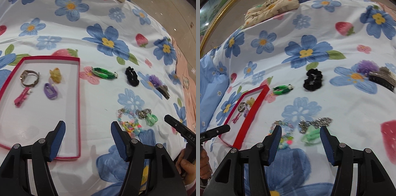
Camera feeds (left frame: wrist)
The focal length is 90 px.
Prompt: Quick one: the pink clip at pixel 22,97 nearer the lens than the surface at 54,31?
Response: yes

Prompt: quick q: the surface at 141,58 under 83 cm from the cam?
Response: yes

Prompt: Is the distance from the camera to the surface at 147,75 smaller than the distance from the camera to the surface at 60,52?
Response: no

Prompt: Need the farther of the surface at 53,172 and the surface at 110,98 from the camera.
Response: the surface at 110,98

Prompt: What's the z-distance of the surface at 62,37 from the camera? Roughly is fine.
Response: 33 cm

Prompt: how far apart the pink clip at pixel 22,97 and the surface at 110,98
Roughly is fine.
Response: 23 cm

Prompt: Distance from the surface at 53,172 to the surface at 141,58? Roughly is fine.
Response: 66 cm

